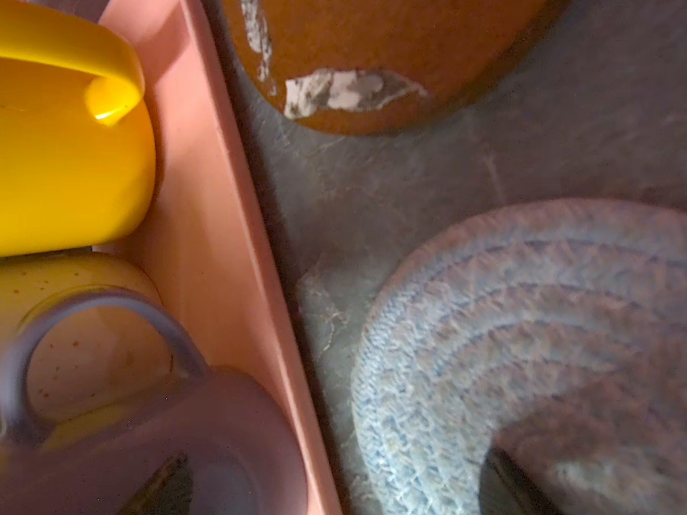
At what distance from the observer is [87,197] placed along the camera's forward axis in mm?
150

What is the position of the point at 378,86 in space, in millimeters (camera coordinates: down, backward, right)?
(-38, -93, 8)

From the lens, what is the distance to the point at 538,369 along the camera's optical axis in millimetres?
86

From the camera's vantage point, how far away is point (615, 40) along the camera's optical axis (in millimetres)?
75

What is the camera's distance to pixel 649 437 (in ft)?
0.25

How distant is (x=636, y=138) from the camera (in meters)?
0.08

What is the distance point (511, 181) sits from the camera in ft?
0.29

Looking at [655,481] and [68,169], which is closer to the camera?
[655,481]

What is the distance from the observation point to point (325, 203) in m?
0.12

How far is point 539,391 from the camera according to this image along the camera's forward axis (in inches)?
3.43

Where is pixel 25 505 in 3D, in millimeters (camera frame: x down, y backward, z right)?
(55, -90, -75)

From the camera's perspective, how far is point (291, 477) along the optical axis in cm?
14.0

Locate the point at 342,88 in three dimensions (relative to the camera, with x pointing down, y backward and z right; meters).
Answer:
(-0.040, -0.099, 0.000)

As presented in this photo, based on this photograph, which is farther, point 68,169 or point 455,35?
point 68,169

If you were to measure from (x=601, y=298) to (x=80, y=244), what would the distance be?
0.612ft

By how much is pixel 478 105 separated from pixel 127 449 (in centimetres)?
12.8

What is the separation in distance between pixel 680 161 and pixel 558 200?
0.065 ft

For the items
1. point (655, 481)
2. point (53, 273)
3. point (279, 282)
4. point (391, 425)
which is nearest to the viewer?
point (655, 481)

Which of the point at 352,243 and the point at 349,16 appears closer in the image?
the point at 349,16

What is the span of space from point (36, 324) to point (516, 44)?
0.440 ft

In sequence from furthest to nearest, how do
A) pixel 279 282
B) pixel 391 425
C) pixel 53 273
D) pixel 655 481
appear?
pixel 53 273 > pixel 279 282 > pixel 391 425 > pixel 655 481

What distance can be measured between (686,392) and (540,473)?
0.03 m

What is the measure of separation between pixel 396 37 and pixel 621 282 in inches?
2.63
